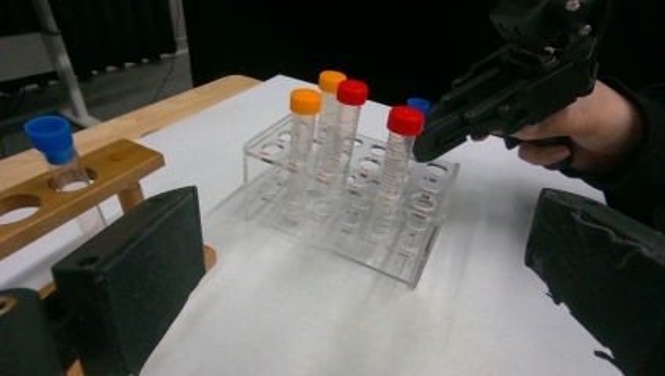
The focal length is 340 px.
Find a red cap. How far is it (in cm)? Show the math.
Position in the image: (405, 116)
Edge pixels: (390, 117), (422, 124)
Size in the image = sqrt((422 - 390)**2 + (124 - 117)**2) = 33 px
Physical size ~ 1.9 cm
Distance = focal length * physical size / size in the image = 340 * 1.9 / 33 = 19.6 cm
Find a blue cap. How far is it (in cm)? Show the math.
Position in the image: (47, 129)
Edge pixels: (44, 117), (56, 164)
Size in the image = sqrt((56 - 44)**2 + (164 - 117)**2) = 49 px
Physical size ~ 2.2 cm
Distance = focal length * physical size / size in the image = 340 * 2.2 / 49 = 15.3 cm
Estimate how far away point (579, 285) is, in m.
0.071
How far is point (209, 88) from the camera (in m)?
0.565
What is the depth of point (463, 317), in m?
0.243
